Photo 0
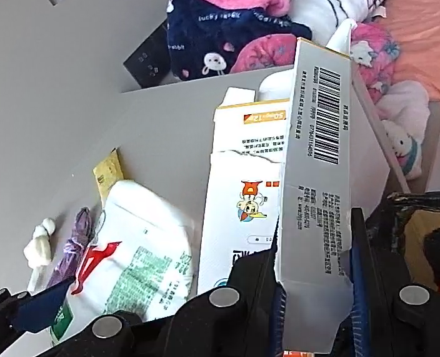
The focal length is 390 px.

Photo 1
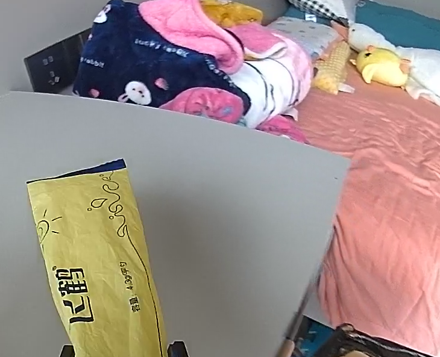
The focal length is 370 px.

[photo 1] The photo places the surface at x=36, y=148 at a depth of 0.357 metres.
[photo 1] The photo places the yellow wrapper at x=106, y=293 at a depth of 0.110 metres.
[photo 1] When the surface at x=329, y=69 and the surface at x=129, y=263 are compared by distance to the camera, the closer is the surface at x=129, y=263.
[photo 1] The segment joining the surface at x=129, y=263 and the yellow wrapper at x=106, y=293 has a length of 0.015 metres.
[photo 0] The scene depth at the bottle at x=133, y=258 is 0.164 metres.
